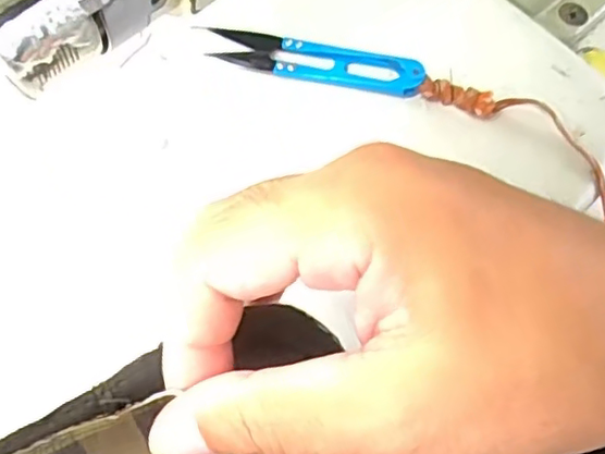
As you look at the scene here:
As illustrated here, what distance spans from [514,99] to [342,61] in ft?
0.27

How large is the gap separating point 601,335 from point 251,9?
0.26 meters

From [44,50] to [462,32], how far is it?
220mm

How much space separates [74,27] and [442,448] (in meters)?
0.14

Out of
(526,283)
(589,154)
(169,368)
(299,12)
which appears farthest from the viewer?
(299,12)

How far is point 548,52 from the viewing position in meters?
0.33

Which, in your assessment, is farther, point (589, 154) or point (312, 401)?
point (589, 154)

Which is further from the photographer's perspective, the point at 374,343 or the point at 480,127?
the point at 480,127

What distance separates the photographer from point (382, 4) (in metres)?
0.35

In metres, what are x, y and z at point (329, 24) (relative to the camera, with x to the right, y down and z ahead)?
(0.014, -0.105, 0.346)

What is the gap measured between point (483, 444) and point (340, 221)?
5.6 centimetres

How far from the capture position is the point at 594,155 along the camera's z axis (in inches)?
12.03

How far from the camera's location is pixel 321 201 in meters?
0.14

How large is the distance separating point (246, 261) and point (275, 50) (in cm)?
19.2

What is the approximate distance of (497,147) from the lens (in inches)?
12.17

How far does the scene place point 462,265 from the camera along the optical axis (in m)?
0.14

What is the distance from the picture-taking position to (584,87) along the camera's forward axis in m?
0.32

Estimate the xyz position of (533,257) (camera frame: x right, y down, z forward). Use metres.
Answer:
(0.048, 0.006, 0.140)

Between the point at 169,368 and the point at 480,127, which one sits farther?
the point at 480,127

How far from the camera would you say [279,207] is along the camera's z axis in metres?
0.15

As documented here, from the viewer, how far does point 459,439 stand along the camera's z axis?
0.14m

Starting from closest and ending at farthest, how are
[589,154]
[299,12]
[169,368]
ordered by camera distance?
[169,368] → [589,154] → [299,12]

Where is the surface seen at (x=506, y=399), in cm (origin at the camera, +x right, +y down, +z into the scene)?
(4.2, 3.5, 13.8)
